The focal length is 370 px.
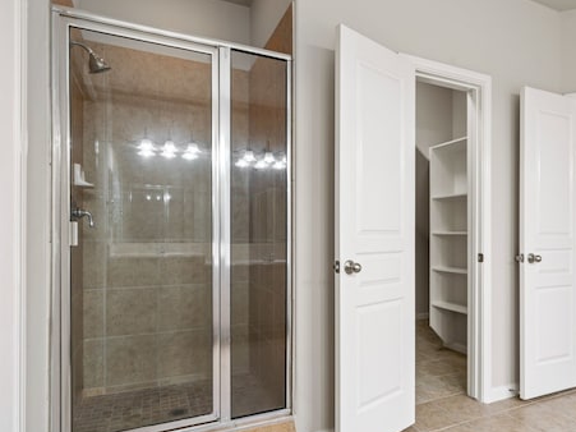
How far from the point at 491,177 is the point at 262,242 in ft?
5.59

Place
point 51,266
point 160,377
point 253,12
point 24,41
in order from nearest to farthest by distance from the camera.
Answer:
1. point 24,41
2. point 51,266
3. point 160,377
4. point 253,12

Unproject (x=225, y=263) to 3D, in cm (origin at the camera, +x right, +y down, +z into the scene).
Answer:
(-34, 27, 205)

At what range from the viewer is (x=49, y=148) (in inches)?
68.0

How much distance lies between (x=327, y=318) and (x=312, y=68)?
140 centimetres

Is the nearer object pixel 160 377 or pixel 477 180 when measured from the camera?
pixel 160 377

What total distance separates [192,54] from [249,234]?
1003mm

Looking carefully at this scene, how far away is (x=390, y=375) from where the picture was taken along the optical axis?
6.52 ft

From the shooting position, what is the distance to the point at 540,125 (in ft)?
8.37

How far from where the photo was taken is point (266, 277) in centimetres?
213

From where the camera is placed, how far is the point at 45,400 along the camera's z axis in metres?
1.67

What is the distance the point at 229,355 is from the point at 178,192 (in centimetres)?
95

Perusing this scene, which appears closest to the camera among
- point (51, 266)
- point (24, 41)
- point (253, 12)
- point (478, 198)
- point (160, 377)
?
point (24, 41)

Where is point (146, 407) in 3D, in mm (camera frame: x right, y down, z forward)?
(-727, 993, 1937)

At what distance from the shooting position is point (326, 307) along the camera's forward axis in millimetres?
2037

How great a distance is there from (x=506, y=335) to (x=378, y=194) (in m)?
1.58

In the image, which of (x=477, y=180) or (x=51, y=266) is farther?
(x=477, y=180)

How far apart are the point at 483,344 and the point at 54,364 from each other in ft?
8.28

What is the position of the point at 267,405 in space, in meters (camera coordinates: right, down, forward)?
(-0.11, 1.06, 2.03)

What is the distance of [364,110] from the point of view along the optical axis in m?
1.93

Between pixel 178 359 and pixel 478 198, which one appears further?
pixel 478 198

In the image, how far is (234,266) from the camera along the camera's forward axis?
208 cm

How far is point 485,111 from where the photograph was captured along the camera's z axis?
2.53 m
